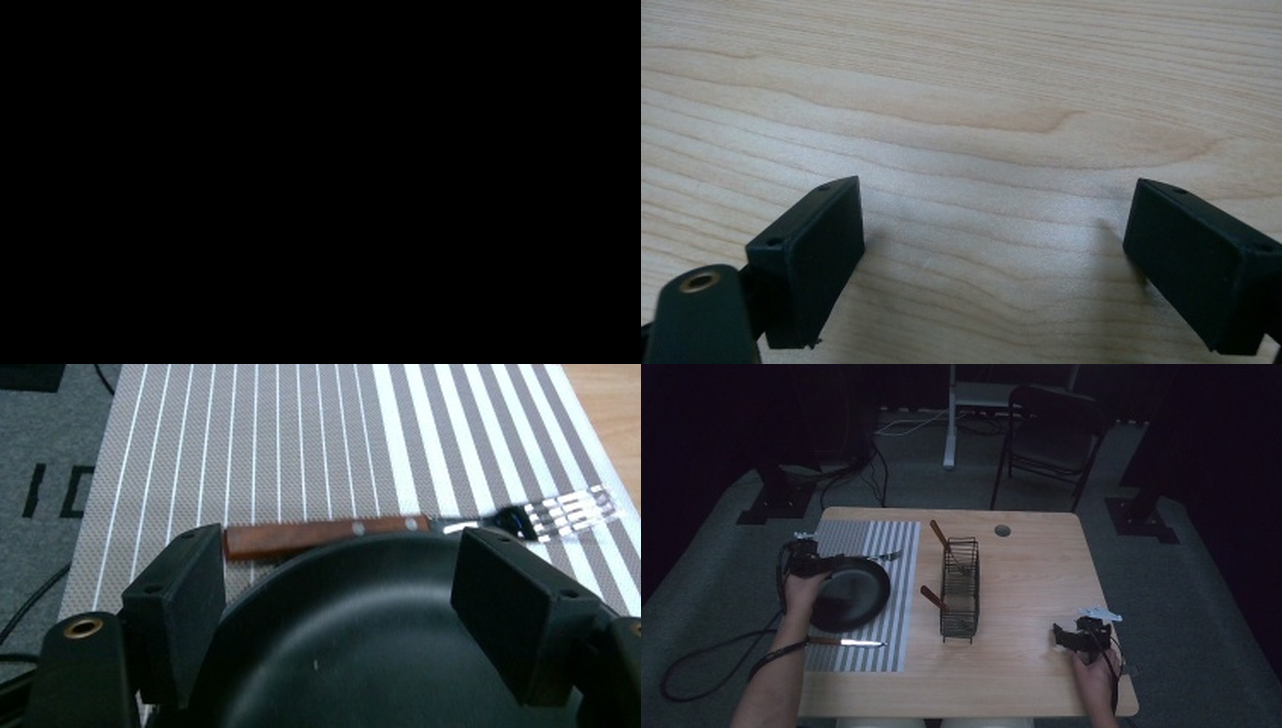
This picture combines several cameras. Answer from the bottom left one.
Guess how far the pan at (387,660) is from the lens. 15.1cm
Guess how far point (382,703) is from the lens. 14.4cm
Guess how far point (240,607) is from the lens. 13.1cm
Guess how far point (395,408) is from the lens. 22.9cm
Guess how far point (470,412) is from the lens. 24.0cm
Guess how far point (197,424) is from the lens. 19.8cm
